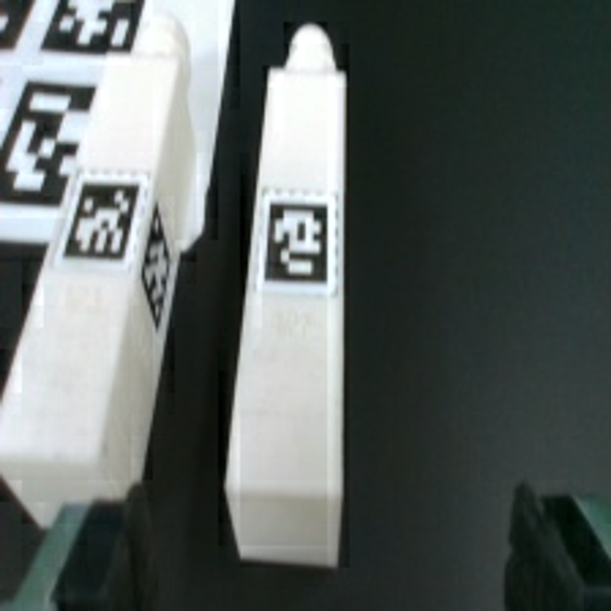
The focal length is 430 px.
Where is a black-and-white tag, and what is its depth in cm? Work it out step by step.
Position in the image: (77, 25)
Endpoints: (50, 27), (135, 27)
Apparent size = 135 - 50 = 85 px
Physical size ≈ 4.6 cm
Depth = focal length * physical size / apparent size = 430 * 4.6 / 85 = 23.3 cm
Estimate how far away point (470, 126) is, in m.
0.206
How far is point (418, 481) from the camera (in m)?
0.145
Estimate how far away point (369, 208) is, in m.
0.188
